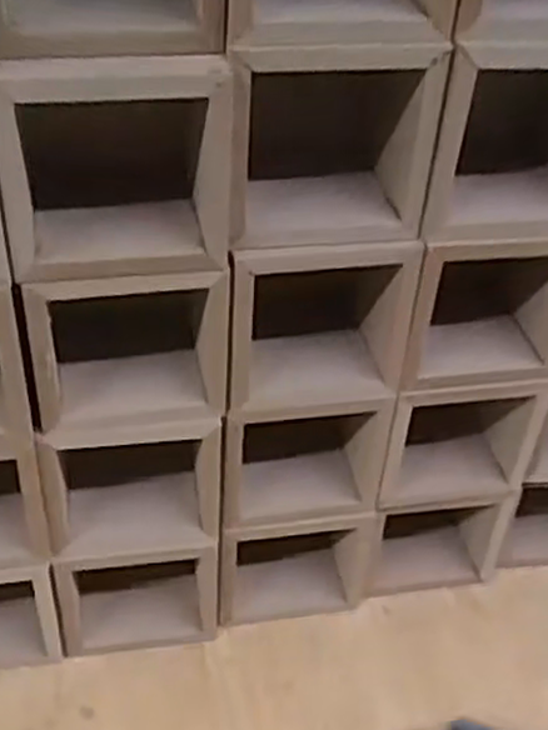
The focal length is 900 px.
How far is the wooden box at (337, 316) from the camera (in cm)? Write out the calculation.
Edges: (231, 326), (409, 326)
Actual span ≈ 6.0 cm
Apparent span = 409 - 231 = 178 px
Distance = focal length × actual span / apparent span = 900 × 6.0 / 178 = 30.3 cm
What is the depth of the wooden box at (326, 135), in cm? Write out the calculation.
Edges: (234, 145), (434, 145)
Actual span ≈ 6.0 cm
Apparent span = 434 - 234 = 200 px
Distance = focal length × actual span / apparent span = 900 × 6.0 / 200 = 27.0 cm
